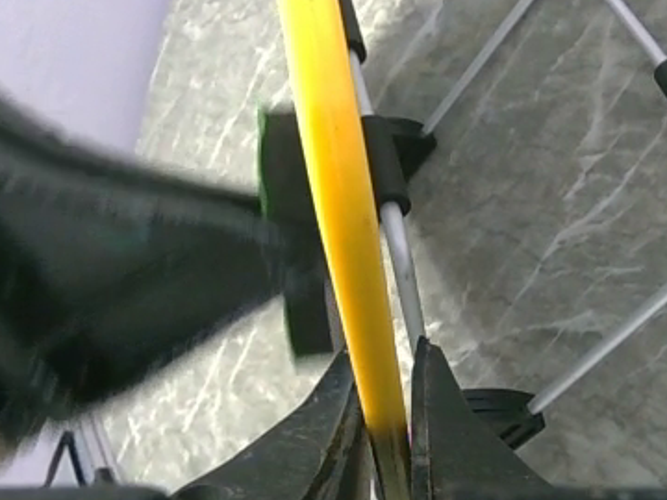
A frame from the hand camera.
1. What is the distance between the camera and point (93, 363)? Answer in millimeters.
Approximately 201 mm.
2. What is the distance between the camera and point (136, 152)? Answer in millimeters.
Approximately 775 mm.
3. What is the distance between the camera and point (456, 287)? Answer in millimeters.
Approximately 310 mm.
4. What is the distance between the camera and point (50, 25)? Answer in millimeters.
Approximately 742 mm.
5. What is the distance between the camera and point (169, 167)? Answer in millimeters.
Approximately 675 mm.
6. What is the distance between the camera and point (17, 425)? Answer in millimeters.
Approximately 190 mm.
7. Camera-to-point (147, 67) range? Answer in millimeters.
Around 786 mm.
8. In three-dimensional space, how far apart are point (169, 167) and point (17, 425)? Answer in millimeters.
~503 mm
